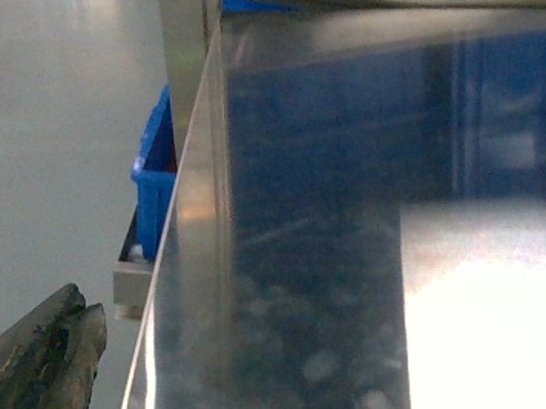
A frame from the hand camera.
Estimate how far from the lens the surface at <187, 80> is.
~71.9 centimetres
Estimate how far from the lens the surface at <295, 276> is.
~29.7 centimetres
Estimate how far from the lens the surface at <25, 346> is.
~8.2 centimetres
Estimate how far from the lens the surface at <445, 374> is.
~24.6 centimetres
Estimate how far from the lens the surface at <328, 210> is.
~34.5 centimetres
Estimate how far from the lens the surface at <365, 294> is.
~28.6 centimetres
